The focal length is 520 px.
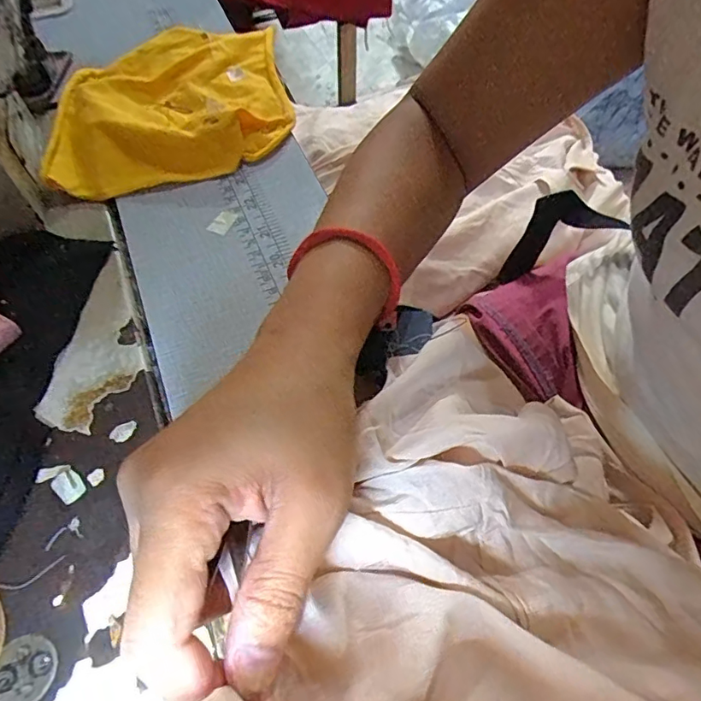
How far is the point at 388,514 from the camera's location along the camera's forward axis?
0.196 m

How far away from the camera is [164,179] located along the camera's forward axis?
0.334 m

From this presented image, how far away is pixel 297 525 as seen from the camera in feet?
0.501

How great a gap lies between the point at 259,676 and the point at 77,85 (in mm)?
382

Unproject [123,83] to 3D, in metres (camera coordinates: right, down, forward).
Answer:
(-0.158, -0.186, 0.365)

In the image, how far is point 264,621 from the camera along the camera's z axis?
0.477ft

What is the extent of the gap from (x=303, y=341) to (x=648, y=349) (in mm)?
204

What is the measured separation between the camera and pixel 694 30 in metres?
0.187

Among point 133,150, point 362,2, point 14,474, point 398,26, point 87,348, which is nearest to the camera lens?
point 14,474

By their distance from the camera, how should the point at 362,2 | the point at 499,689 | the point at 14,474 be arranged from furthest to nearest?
the point at 362,2 → the point at 14,474 → the point at 499,689

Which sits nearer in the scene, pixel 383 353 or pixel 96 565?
pixel 96 565

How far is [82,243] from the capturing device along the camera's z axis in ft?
1.020

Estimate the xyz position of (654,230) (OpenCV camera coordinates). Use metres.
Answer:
(0.141, -0.056, 0.244)

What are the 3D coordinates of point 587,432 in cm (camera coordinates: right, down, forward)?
(14.4, 5.0, 31.7)

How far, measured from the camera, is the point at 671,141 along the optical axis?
21.7 cm

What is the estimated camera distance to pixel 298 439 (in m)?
0.160

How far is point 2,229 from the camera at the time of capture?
0.953ft

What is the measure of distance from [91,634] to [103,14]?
0.679 metres

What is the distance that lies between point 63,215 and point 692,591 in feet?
1.246

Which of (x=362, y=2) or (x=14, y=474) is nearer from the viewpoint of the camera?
(x=14, y=474)

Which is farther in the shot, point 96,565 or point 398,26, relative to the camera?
point 398,26

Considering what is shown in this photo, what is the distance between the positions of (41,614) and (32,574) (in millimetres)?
16

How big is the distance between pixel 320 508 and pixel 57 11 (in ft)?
1.731
